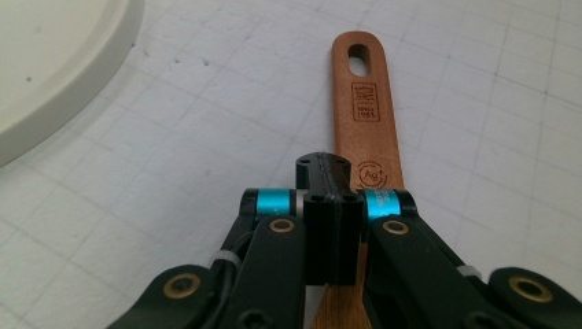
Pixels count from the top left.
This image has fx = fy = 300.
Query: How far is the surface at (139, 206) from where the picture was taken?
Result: 111 millimetres.
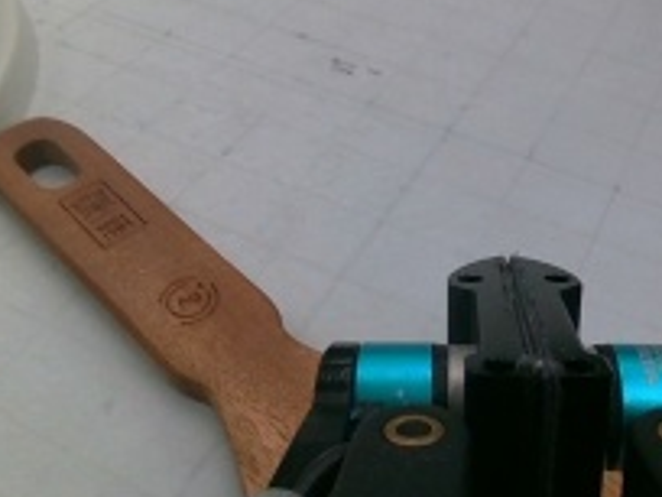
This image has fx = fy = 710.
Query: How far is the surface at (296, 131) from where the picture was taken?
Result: 196 millimetres.
